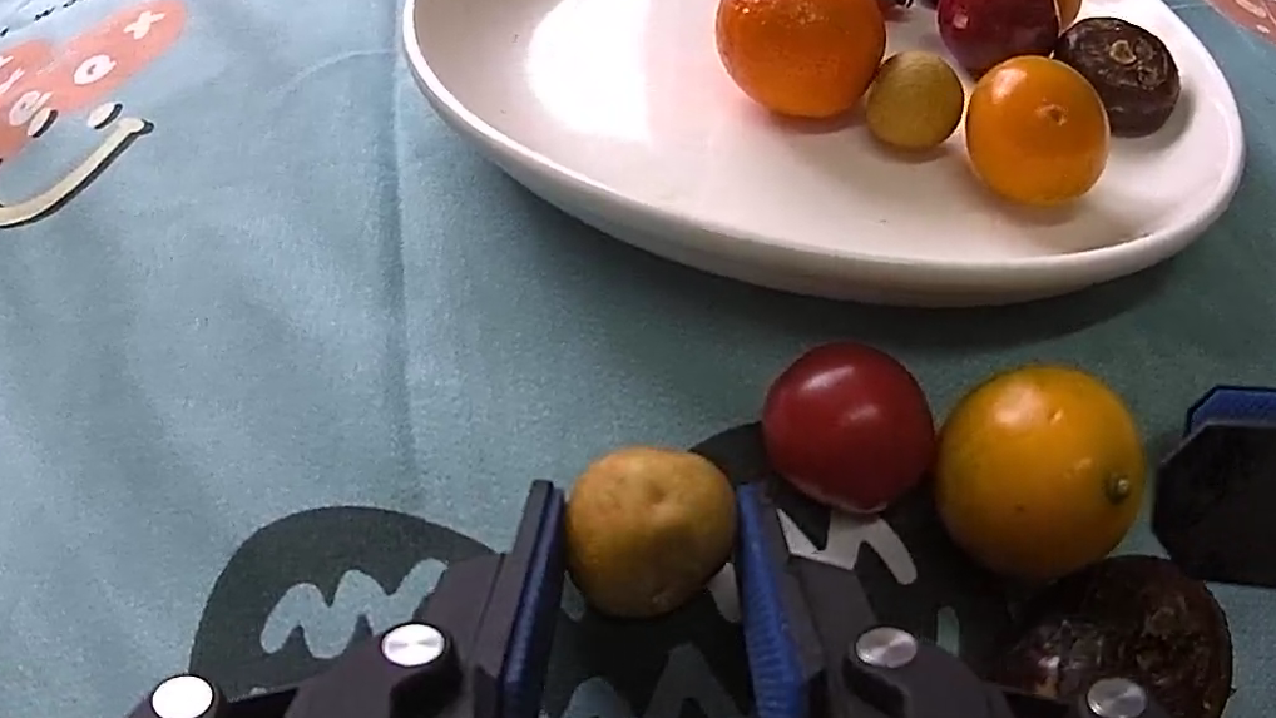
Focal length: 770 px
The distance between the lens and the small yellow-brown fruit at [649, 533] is 11 cm.
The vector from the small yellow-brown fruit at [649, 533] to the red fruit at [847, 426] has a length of 4 cm.
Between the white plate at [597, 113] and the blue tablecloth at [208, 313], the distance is 11 cm.
